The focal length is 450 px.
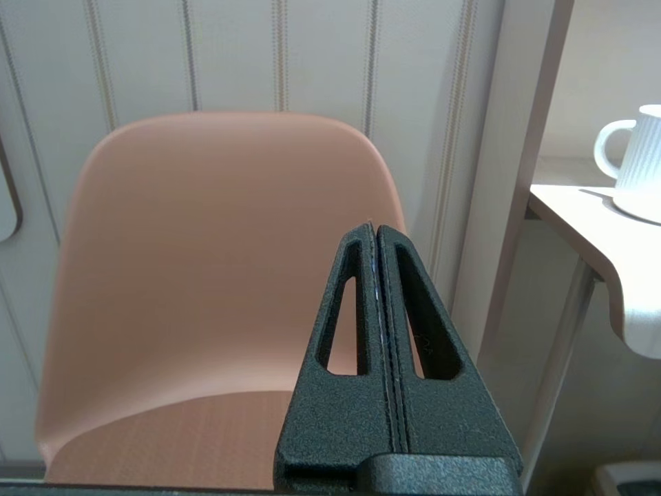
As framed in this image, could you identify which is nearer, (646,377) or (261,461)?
(261,461)

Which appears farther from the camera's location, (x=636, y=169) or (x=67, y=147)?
(x=67, y=147)

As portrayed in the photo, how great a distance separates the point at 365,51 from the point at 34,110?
441mm

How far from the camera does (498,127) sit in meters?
0.520

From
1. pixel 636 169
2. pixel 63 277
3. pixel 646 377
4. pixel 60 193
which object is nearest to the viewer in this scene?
pixel 636 169

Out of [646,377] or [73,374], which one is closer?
[73,374]

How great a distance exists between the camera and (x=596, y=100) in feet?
2.109

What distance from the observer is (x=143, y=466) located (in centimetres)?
53.0

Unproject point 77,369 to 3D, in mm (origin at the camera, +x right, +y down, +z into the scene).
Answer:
(-315, 152, 558)

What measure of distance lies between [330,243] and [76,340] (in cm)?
33.5

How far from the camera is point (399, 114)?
1.936ft

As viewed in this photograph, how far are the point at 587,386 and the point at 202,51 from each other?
34.32 inches

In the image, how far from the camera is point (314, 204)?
573 mm

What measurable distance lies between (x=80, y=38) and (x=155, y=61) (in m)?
0.091

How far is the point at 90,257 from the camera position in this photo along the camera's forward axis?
1.759 ft

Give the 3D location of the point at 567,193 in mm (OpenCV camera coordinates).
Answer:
(265, -61, 499)

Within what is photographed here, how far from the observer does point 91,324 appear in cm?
55.4

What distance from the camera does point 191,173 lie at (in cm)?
54.9

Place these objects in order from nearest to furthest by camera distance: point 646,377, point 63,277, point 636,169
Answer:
point 636,169 → point 63,277 → point 646,377

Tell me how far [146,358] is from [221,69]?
1.280ft

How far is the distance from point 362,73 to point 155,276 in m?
0.369

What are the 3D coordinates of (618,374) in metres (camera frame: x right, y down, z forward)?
(0.540, 0.237, 0.826)

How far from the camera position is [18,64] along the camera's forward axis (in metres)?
0.570
